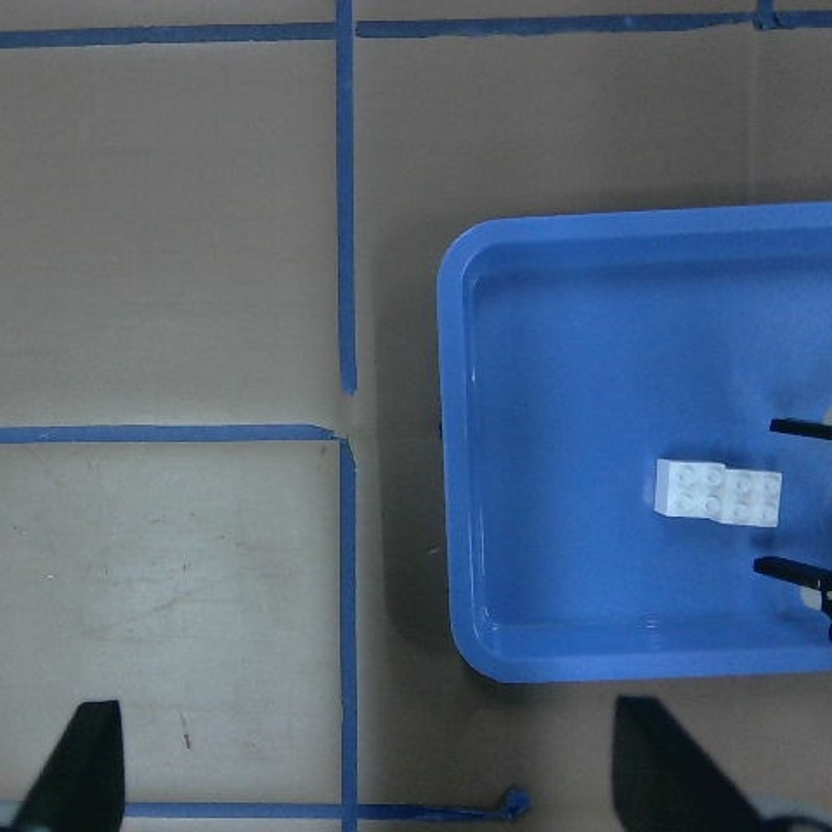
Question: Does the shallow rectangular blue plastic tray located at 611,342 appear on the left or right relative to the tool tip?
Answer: right

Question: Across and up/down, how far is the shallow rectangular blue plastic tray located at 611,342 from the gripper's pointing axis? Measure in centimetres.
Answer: right by 16.6 centimetres / up by 6.7 centimetres

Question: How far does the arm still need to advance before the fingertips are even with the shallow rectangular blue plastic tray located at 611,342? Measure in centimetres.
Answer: 33.3 centimetres

